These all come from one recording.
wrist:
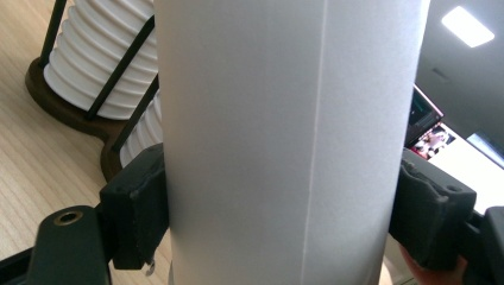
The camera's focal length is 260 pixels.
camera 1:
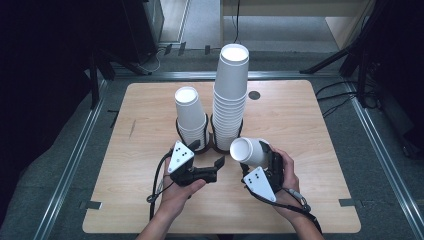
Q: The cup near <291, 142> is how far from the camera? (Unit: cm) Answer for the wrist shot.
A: 5 centimeters
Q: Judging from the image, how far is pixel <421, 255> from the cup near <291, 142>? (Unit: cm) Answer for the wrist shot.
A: 5 centimeters
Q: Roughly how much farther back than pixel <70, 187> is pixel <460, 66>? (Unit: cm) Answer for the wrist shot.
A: 361 centimeters
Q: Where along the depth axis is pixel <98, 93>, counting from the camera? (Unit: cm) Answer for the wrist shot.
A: 21 centimeters
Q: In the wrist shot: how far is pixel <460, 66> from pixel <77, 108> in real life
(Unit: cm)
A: 495 centimeters
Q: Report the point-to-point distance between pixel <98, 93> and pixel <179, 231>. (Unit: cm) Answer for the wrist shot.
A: 19 centimeters
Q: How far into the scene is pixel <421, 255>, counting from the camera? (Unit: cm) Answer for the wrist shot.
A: 7 centimeters
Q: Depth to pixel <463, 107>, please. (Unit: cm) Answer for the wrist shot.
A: 376 centimeters
